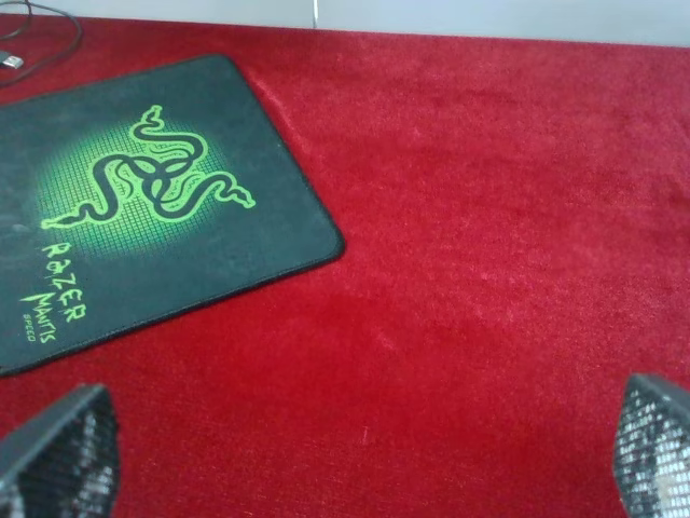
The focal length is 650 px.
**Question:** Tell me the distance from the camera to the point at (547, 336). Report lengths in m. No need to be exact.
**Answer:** About 0.43 metres.

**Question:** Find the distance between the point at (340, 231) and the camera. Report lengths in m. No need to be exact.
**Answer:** About 0.49 metres.

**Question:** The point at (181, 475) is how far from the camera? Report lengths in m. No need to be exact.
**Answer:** About 0.37 metres.

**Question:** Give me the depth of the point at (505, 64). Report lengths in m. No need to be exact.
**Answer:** About 0.62 metres.

